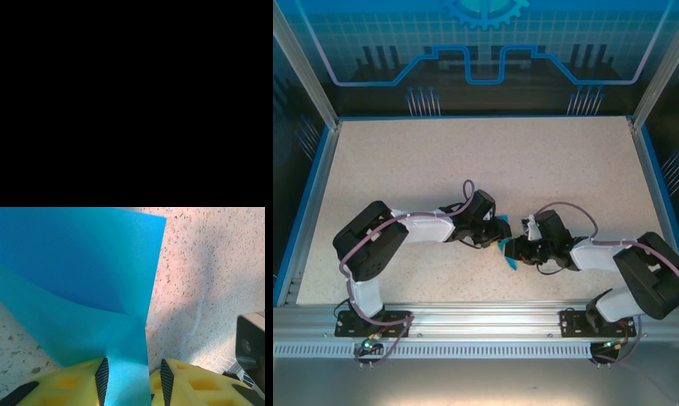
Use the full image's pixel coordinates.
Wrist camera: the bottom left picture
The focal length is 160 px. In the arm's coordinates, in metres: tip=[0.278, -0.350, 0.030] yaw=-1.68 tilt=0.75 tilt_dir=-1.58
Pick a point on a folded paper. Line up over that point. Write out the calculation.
Folded paper: at (83, 290)
Where the gripper would land: (119, 353)
Offset right in the picture ≈ -0.018 m
Offset up in the picture ≈ 0.044 m
Picture right, in the arm's axes = (cos(yaw), sin(yaw)) = (cos(-1.68), sin(-1.68)) = (-0.109, -0.994)
Picture up, in the arm's axes = (-sin(yaw), cos(yaw)) = (0.994, -0.109)
Move = offset right × picture right + offset up × picture up = -0.018 × (-0.109, -0.994) + 0.044 × (0.994, -0.109) = (0.046, 0.013) m
Target = tip + move = (0.278, -0.350) + (0.046, 0.013) = (0.324, -0.337) m
Length of the move = √(0.046² + 0.013²) = 0.048 m
Lined up to begin with (within 0.02 m)? 0.048 ≥ 0.02, so no
